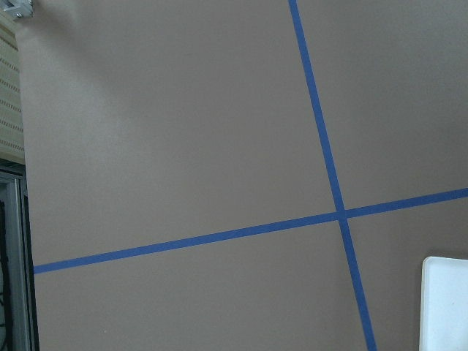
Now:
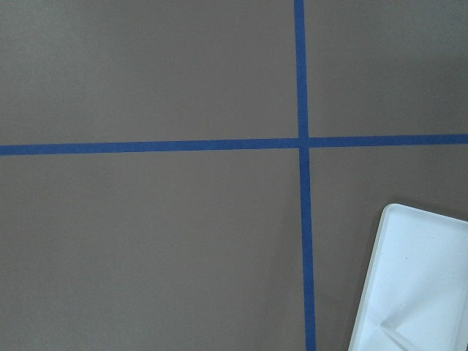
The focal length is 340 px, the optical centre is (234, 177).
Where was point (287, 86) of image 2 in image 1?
[319, 171]
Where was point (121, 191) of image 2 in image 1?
[198, 278]
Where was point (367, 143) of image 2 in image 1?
[396, 207]
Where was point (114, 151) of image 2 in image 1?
[188, 245]
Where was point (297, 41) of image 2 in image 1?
[320, 133]
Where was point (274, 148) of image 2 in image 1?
[317, 223]
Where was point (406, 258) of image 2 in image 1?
[453, 303]
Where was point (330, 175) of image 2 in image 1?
[370, 239]
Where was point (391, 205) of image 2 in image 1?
[429, 258]
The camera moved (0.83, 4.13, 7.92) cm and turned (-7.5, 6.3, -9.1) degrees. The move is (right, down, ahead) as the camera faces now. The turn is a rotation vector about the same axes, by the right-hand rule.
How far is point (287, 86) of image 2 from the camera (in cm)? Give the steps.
Match in image 1: (319, 171)
Lens distortion: small
Without the rotation = (319, 171) rotated by (7.5, -6.3, 9.1) degrees = (284, 137)
Parallax in y = 137 − 86 = 51 px
Pixels from centre = 137 − 177 = -40 px
Depth = (focal length × move down − pixels from centre × move ahead) / parallax = (340 × 4.13 − (-40) × 7.92) / 51 = (1404.2 − (-316.8)) / 51 = 1721 / 51 = 33.7 cm
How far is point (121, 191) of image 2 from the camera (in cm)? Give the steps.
Match in image 1: (198, 278)
Lens distortion: small
Without the rotation = (198, 278) rotated by (7.5, -6.3, 9.1) degrees = (149, 223)
Parallax in y = 223 − 191 = 32 px
Pixels from centre = 223 − 177 = 46 px
Depth = (focal length × move down − pixels from centre × move ahead) / parallax = (340 × 4.13 − 46 × 7.92) / 32 = (1404.2 − 364.32) / 32 = 1039.88 / 32 = 32.5 cm
